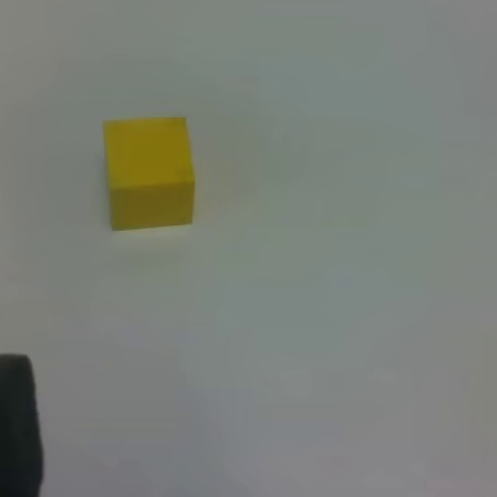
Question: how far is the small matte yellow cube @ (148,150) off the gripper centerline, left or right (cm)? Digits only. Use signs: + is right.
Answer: -5.6

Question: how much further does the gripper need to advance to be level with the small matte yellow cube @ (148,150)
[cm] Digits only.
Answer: 24.3

